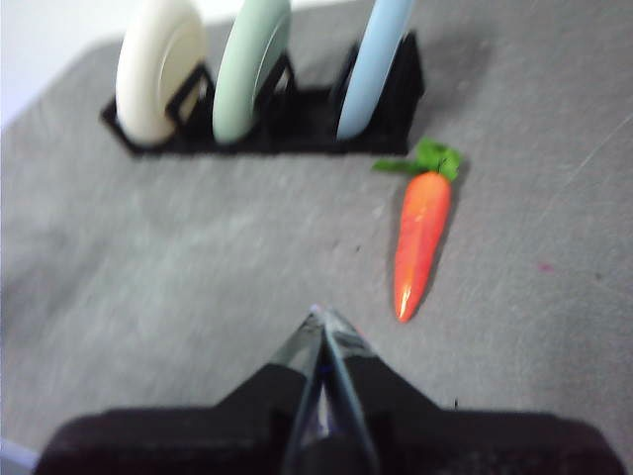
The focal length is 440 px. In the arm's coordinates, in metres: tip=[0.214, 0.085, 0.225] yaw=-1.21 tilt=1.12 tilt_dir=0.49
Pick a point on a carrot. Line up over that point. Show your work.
Carrot: pixel (421, 237)
Going straight down, the gripper lands: below the image
Error right in the image ≈ 0.039 m
Error up in the image ≈ 0.181 m
Image right, in the arm's axes = (cos(yaw), sin(yaw)) = (cos(-1.21), sin(-1.21)) = (0.353, -0.936)
Image up, in the arm's axes = (-sin(yaw), cos(yaw)) = (0.936, 0.353)
Move = error right × image right + error up × image up = 0.039 × (0.353, -0.936) + 0.181 × (0.936, 0.353) = (0.183, 0.027) m
Goal = tip + move = (0.214, 0.085) + (0.183, 0.027) = (0.397, 0.112) m
Distance to move = √(0.183² + 0.027²) = 0.185 m
Lined up to begin with (within 0.02 m)? 0.185 ≥ 0.02, so no
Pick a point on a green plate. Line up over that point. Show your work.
Green plate: pixel (249, 67)
Going straight down, the gripper lands: below the image
Error right in the image ≈ -0.096 m
Error up in the image ≈ 0.342 m
Image right, in the arm's axes = (cos(yaw), sin(yaw)) = (cos(-1.21), sin(-1.21)) = (0.353, -0.936)
Image up, in the arm's axes = (-sin(yaw), cos(yaw)) = (0.936, 0.353)
Move = error right × image right + error up × image up = -0.096 × (0.353, -0.936) + 0.342 × (0.936, 0.353) = (0.286, 0.211) m
Goal = tip + move = (0.214, 0.085) + (0.286, 0.211) = (0.500, 0.296) m
Distance to move = √(0.286² + 0.211²) = 0.355 m
Lined up to begin with (within 0.02 m)? 0.355 ≥ 0.02, so no
